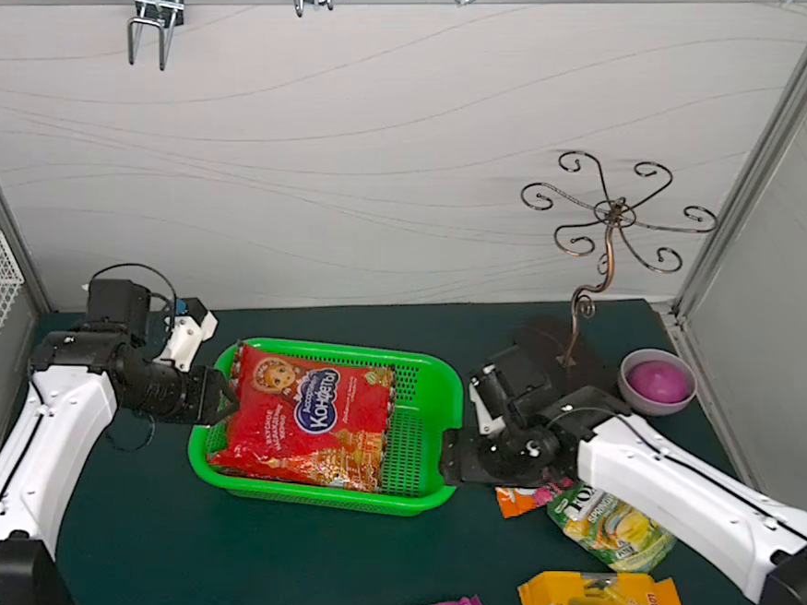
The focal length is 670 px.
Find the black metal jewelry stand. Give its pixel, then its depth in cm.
(614, 216), 91.2 cm
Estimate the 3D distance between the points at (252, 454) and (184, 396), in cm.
20.7
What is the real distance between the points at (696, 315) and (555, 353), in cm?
33.5
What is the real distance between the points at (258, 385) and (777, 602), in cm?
69.7
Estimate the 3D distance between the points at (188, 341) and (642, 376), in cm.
72.0
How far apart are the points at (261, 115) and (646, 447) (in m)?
0.71
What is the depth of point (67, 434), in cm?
53.8
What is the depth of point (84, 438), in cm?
56.3
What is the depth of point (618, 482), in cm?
57.5
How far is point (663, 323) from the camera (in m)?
1.24
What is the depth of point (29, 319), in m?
1.24
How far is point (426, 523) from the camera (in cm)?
96.8
